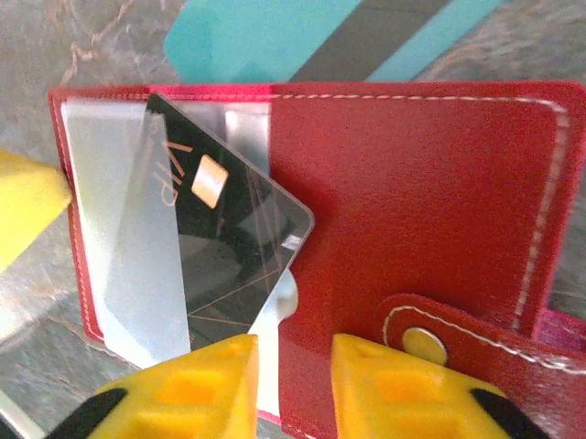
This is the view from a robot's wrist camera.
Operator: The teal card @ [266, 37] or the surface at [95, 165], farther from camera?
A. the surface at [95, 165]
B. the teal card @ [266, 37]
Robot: A.
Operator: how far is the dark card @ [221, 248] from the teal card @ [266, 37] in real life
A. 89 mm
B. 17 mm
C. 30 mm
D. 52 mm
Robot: D.
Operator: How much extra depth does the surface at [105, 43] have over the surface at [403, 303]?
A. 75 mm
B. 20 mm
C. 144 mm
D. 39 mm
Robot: D.
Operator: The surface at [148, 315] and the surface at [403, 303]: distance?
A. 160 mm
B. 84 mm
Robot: B.
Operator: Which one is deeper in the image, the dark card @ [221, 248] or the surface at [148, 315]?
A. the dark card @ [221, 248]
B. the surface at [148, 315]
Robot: B.
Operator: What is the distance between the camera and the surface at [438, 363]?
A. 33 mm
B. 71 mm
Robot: B.
